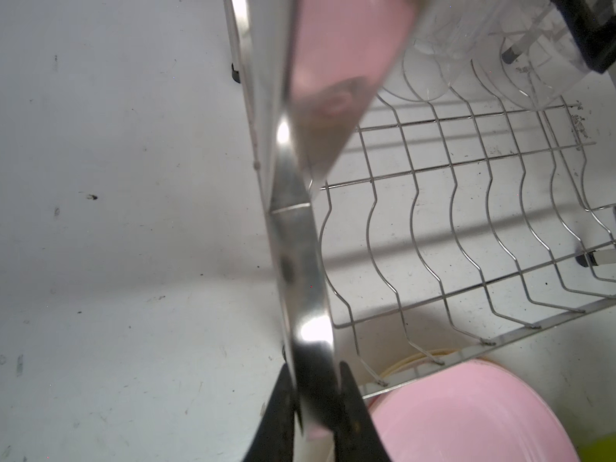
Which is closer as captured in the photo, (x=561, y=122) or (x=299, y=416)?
(x=299, y=416)

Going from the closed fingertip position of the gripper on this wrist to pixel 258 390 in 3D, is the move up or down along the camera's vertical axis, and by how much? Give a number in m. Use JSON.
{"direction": "down", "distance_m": 0.060}

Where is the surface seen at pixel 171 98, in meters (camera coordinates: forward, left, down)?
(0.221, 0.116, -0.106)

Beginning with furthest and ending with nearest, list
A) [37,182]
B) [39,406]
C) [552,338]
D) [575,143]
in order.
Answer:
[575,143]
[552,338]
[37,182]
[39,406]

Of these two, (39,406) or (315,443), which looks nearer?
(315,443)

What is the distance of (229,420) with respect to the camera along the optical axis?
187 millimetres

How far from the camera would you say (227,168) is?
0.219 m

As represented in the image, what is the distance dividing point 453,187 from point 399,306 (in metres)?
0.117

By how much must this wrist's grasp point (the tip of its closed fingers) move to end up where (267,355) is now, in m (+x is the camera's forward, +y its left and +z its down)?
(0.104, 0.032, 0.039)

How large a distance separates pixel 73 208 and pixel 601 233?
0.493 metres

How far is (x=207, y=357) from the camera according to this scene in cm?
19.2

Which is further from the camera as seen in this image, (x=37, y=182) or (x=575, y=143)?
(x=575, y=143)

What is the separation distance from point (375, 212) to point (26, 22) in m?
0.322

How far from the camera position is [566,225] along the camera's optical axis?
0.857 ft

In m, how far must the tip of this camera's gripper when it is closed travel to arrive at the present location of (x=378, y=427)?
0.109

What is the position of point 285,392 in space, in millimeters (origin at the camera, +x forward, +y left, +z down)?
(74, 6, 42)

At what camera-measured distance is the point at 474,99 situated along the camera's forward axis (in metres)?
0.269

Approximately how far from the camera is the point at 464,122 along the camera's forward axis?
0.260m

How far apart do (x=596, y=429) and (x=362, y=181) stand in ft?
0.992

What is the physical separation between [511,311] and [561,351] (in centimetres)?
6.4

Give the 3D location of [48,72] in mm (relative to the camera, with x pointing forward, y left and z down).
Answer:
(209, 206, -118)

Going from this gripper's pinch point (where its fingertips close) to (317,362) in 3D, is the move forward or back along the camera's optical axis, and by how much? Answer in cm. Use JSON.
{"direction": "back", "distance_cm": 2.2}

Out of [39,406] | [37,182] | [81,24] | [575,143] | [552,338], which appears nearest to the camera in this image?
[39,406]

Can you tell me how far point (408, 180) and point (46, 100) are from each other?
0.301 m

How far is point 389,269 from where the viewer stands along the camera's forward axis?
0.722 feet

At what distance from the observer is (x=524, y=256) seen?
0.246 metres

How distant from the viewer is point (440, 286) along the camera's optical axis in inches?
8.88
